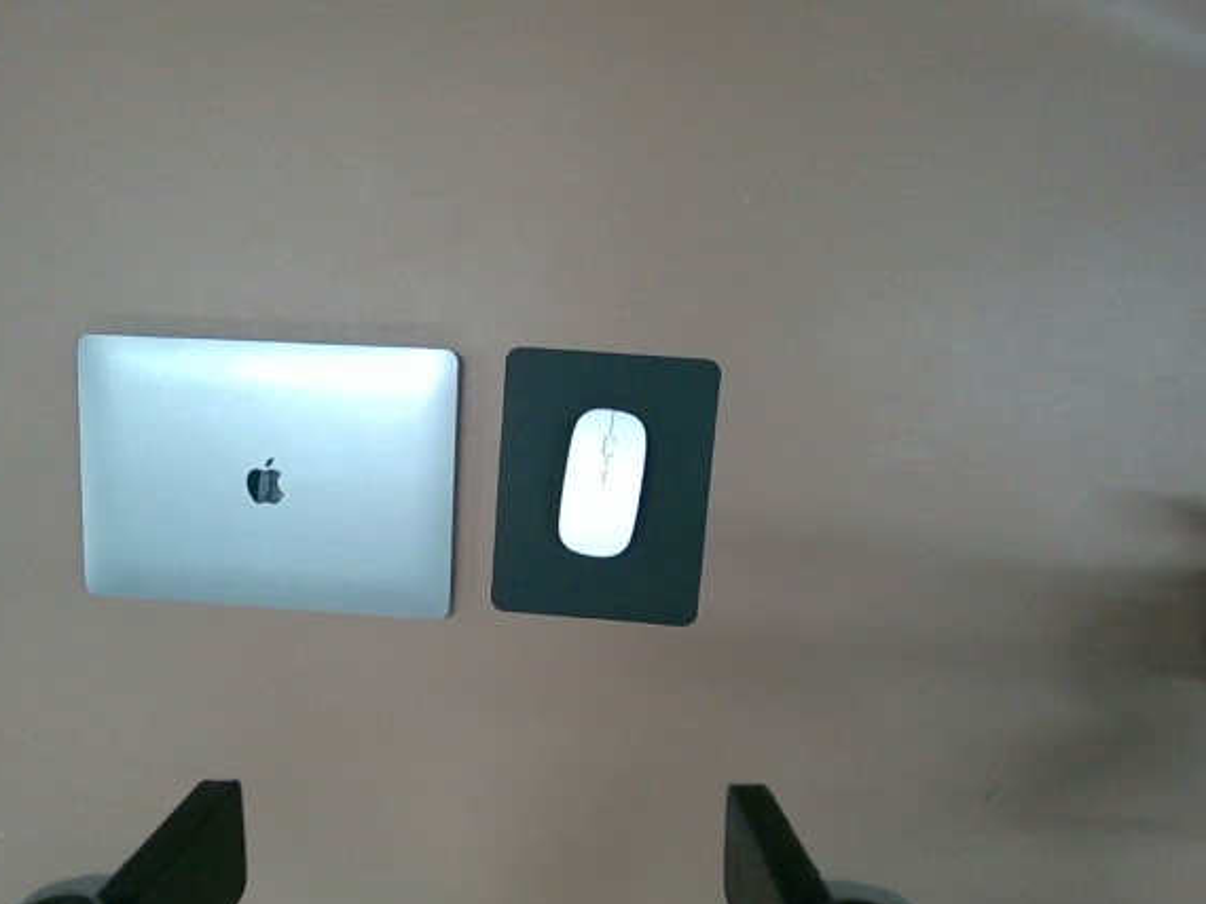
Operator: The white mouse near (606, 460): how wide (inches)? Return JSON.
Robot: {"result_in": 2.2}
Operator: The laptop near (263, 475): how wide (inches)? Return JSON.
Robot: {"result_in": 8.4}
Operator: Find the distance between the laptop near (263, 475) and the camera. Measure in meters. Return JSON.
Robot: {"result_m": 0.650}
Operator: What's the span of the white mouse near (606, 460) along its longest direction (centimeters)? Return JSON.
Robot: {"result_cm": 11.3}
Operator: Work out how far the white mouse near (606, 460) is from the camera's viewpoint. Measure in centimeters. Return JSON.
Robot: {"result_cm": 62.1}
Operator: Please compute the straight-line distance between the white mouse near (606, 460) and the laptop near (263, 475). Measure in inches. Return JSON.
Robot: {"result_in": 10.7}
